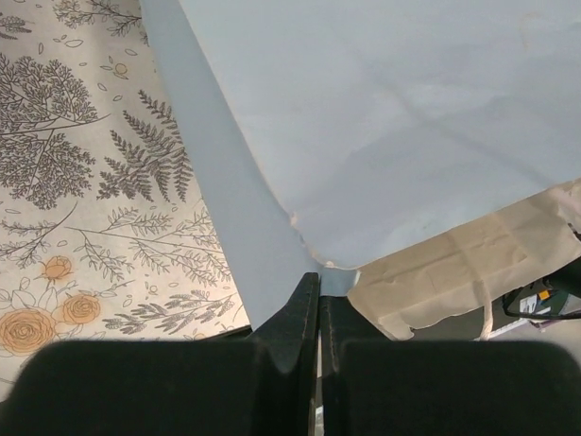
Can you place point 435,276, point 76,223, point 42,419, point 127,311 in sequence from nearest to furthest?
point 42,419 → point 435,276 → point 76,223 → point 127,311

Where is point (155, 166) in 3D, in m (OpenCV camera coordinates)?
(-0.109, -0.041, 0.341)

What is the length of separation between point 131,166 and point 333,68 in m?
0.227

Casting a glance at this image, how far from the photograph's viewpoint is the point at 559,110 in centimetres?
14.3

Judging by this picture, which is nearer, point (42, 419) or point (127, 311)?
point (42, 419)

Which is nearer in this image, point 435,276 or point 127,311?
point 435,276

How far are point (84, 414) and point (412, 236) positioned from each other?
0.093m

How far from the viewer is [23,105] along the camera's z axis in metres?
0.302

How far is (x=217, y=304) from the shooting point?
39.0 centimetres

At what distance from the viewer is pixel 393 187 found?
0.123 meters

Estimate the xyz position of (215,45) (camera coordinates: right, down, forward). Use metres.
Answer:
(-0.029, -0.069, 0.166)

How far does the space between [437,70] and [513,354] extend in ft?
0.492

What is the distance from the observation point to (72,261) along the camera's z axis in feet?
1.108

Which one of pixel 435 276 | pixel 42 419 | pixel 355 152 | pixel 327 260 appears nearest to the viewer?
pixel 42 419

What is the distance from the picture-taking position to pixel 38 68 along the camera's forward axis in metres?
0.299

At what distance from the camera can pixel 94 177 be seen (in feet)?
1.077

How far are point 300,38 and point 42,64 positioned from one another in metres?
0.222

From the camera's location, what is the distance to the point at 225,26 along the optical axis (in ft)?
0.566

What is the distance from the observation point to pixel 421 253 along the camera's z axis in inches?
9.58

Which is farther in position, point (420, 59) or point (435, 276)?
point (435, 276)

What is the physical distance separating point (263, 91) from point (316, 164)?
0.132 feet

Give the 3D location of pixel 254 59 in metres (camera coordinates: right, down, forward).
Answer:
(-0.014, -0.062, 0.162)

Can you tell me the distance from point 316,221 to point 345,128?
0.135 ft
